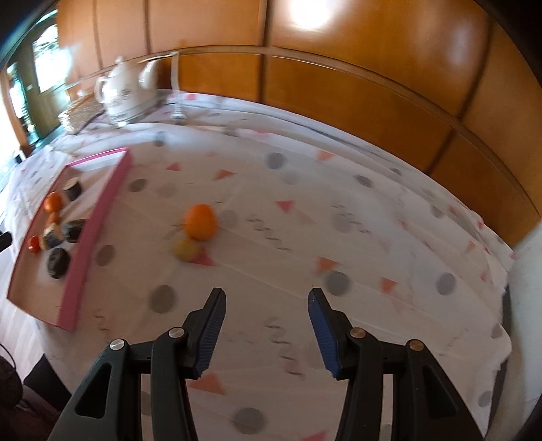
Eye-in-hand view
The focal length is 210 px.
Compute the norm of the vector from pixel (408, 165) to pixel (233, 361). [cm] 43.8 cm
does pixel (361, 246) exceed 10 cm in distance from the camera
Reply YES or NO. YES
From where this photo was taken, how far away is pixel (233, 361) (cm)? 16.7 cm
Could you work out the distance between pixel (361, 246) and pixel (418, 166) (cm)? 25.5 cm
